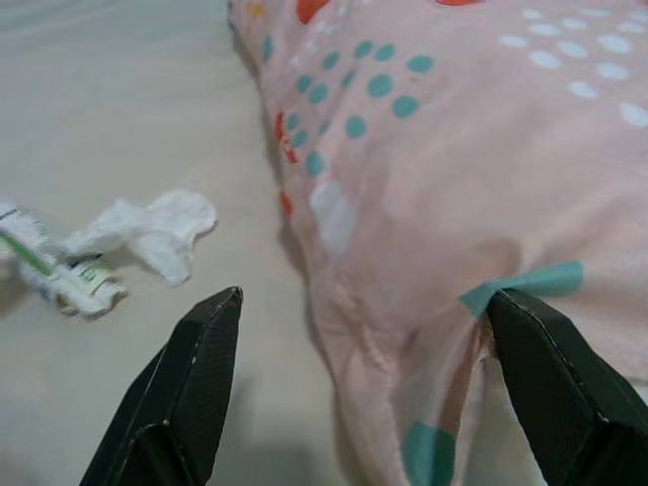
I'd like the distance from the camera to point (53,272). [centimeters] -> About 21.4 centimeters from the camera.
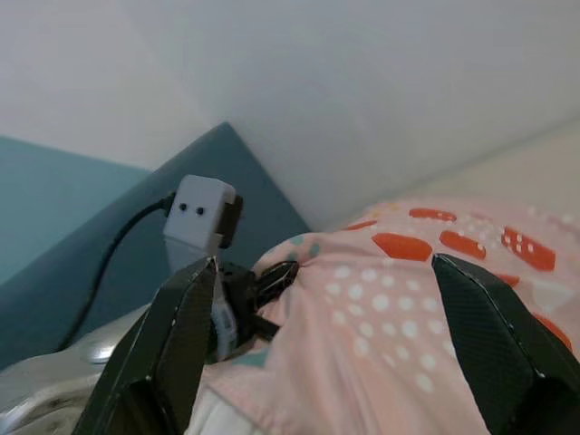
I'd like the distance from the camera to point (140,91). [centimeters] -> About 83.1 centimeters from the camera.
